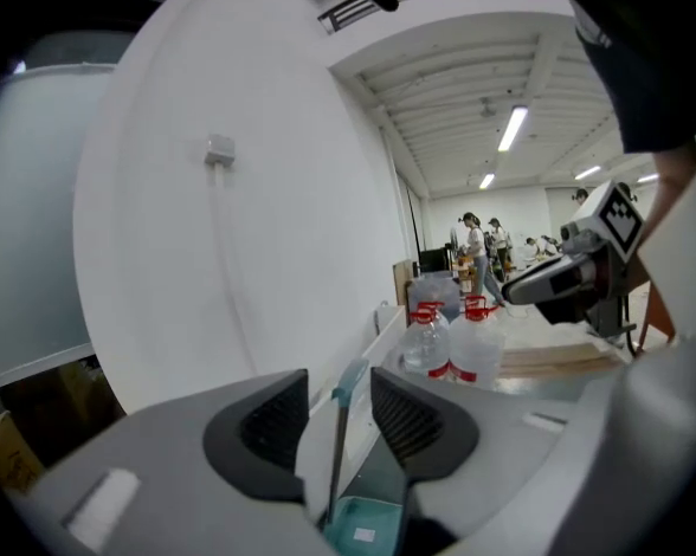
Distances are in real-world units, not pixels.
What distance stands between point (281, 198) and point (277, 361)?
555 mm

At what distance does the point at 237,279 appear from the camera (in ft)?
1.42

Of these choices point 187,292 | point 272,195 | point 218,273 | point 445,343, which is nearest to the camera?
point 187,292

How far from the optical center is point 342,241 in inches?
35.48

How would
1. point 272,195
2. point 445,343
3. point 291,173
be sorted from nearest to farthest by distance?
point 272,195, point 291,173, point 445,343

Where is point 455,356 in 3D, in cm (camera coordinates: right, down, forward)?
(52.1, 37.7, 75.2)

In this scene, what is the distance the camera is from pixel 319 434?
0.35m

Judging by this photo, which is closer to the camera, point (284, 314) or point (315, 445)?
point (315, 445)

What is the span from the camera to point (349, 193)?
1016 mm

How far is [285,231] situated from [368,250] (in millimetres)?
672

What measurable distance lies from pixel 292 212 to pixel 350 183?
584 mm

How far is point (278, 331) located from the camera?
0.53 m

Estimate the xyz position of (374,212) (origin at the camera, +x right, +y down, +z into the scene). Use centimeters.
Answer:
(20.6, -50.6, 132.9)

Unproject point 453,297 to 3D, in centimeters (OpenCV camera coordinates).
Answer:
(97.3, 17.4, 150.8)

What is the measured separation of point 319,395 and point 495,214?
697.9 centimetres

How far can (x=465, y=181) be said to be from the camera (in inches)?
178.54

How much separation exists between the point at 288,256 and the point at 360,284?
0.52m

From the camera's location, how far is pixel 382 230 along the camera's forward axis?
1.45 m

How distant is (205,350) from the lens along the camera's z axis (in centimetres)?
33.6

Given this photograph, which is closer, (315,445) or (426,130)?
(315,445)

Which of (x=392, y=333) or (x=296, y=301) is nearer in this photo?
(x=296, y=301)

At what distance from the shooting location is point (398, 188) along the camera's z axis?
1990 mm

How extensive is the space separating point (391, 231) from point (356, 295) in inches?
36.79
